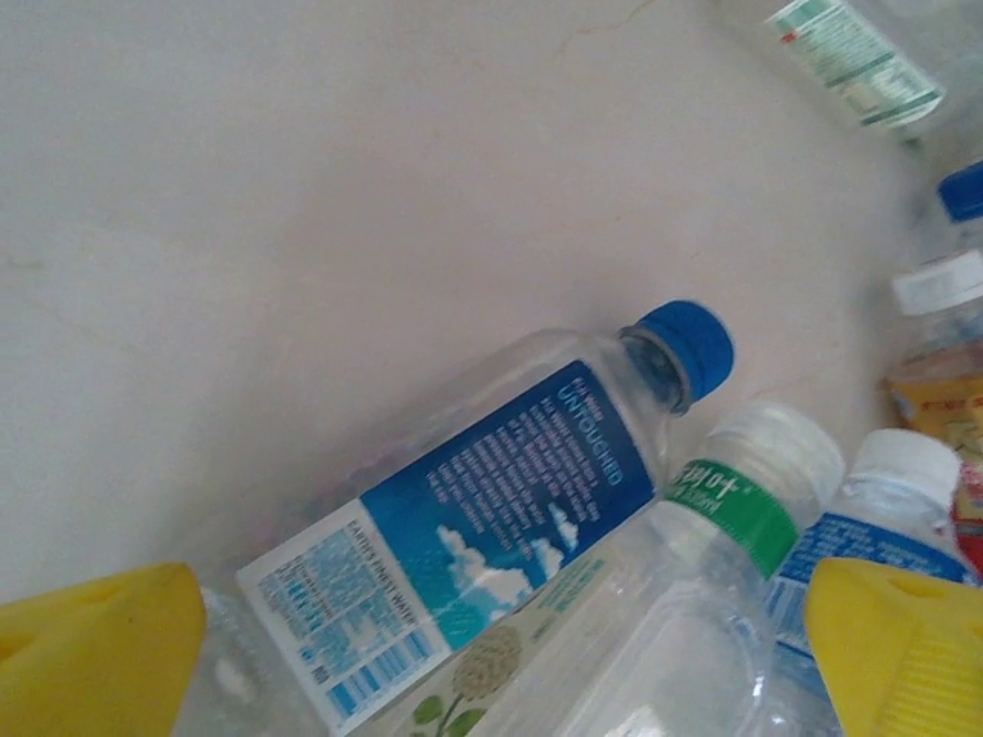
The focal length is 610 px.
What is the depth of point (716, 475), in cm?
17.6
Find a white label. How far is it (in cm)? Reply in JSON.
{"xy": [831, 39], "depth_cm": 21.9}
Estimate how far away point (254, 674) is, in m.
0.15
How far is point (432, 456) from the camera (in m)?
0.13
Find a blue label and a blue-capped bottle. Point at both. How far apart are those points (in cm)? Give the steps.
Blue label: at (479, 521), depth ≈ 13.0 cm
Blue-capped bottle: at (510, 472), depth ≈ 13.5 cm
Difference in the image plane ≈ 1.2 cm
Depth difference = 13.5 − 13.0 = 0.5 cm
Distance = √(difference in the image plane² + depth difference²) = √(1.2² + 0.5²) = 1.3 cm
